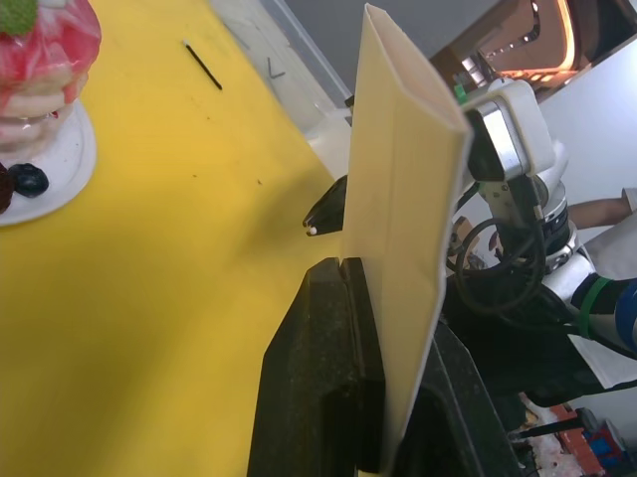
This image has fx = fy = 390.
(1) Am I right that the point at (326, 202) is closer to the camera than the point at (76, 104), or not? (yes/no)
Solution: No
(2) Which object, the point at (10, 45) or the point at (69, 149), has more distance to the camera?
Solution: The point at (69, 149)
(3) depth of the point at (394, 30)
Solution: 0.072 meters
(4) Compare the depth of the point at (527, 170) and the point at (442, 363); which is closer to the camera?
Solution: The point at (442, 363)
